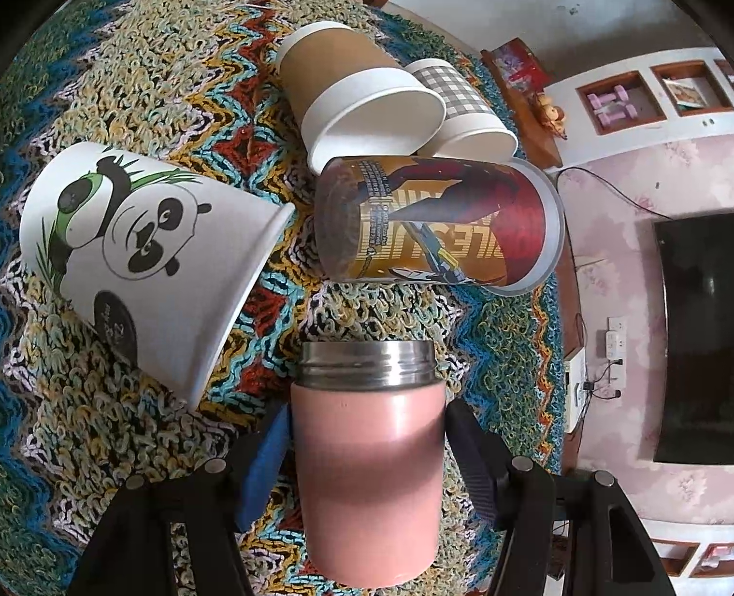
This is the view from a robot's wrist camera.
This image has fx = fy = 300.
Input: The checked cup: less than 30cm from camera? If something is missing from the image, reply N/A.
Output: Yes.
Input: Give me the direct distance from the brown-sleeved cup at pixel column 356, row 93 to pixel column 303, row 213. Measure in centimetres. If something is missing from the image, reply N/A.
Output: 6.6
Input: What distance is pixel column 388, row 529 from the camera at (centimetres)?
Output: 8.1
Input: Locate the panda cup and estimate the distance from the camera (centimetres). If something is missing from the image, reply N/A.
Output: column 148, row 258, 5.4cm
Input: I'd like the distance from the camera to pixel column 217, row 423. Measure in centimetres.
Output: 11.1
